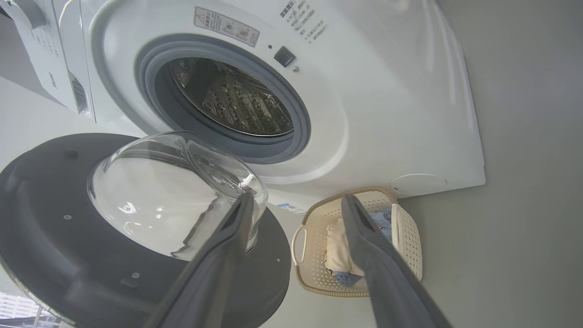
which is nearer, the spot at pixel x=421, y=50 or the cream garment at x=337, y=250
The closer one is the spot at pixel x=421, y=50.
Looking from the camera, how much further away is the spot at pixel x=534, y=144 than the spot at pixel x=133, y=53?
Roughly 6.8 centimetres.
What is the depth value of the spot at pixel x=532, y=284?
Its depth is about 34.2 centimetres.
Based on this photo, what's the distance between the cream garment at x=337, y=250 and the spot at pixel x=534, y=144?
Approximately 45.4 centimetres.
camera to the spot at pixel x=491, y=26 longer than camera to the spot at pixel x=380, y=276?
yes
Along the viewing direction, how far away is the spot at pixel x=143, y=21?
Looks like 29.1 centimetres.
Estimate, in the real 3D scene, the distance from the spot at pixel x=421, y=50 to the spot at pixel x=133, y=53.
About 45.6 centimetres apart.
